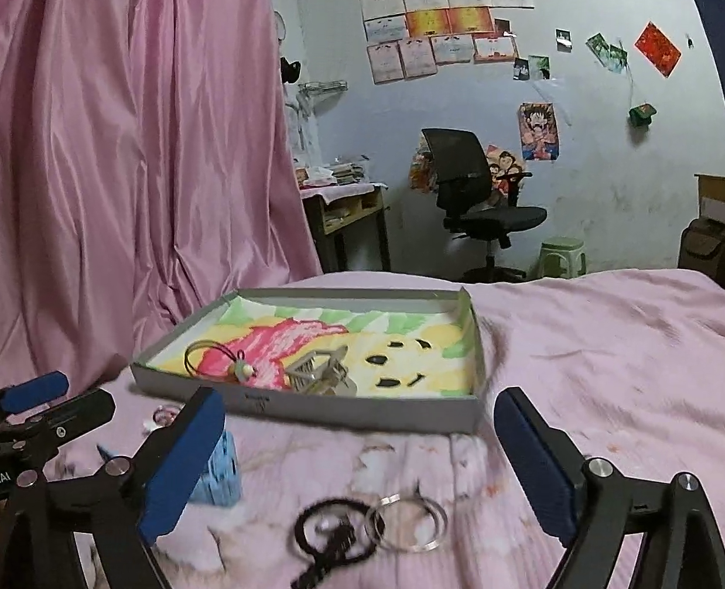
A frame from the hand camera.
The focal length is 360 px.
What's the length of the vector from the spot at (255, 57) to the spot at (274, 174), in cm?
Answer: Approx. 52.1 cm.
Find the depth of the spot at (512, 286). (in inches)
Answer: Approx. 24.9 in.
